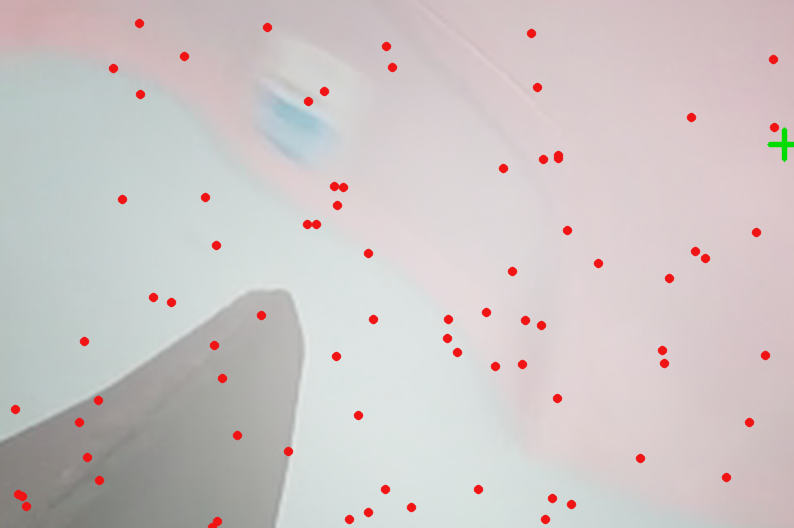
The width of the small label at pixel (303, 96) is 2.7 centimetres.
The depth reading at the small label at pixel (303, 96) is 31.8 centimetres.
